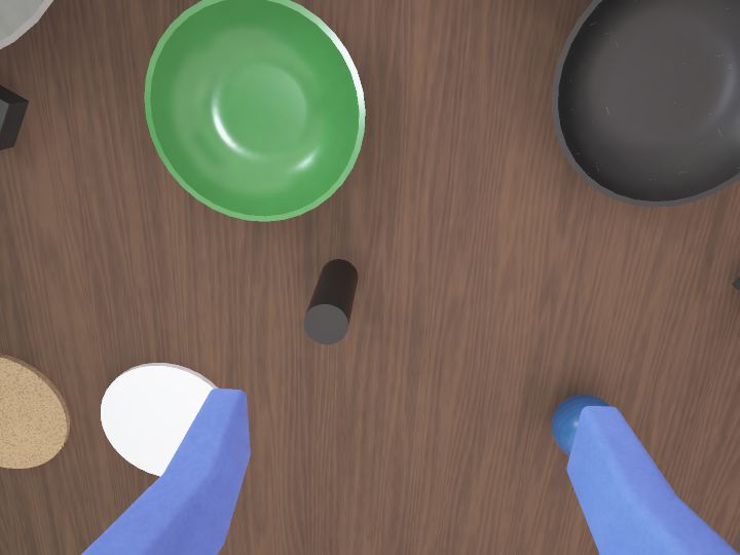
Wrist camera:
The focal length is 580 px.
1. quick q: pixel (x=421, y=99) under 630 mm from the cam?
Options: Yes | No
Yes
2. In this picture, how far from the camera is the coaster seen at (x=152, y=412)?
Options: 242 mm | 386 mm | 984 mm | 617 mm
386 mm
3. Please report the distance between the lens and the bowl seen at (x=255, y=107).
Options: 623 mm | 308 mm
308 mm
